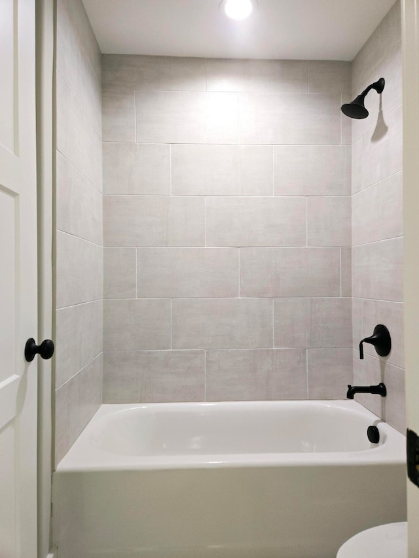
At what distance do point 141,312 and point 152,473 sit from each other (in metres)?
0.98

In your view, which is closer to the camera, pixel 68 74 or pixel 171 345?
pixel 68 74

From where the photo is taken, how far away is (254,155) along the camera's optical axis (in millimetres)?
2389

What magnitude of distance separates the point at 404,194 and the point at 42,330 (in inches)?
50.8

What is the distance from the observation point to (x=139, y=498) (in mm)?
1576

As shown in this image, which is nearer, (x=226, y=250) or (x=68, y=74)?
(x=68, y=74)

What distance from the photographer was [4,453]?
1.12m

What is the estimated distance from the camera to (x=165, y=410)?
2.27 m

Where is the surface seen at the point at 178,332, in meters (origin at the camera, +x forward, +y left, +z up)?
(2.37, 0.18, -0.31)

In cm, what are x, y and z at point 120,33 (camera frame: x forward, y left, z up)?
(215, 47, 130)

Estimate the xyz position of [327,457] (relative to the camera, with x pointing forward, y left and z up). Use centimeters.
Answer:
(165, -48, -73)

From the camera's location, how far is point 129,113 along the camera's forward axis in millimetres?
2346

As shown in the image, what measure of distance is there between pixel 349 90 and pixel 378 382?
1695mm

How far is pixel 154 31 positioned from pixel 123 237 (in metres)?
1.10

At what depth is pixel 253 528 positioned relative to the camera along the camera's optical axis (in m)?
1.58

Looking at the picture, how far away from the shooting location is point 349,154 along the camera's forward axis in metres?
2.42

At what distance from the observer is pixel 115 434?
6.85 feet

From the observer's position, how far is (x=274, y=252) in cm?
240

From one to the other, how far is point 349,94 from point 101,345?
6.82ft

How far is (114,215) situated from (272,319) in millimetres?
1106

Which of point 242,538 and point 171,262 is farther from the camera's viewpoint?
point 171,262
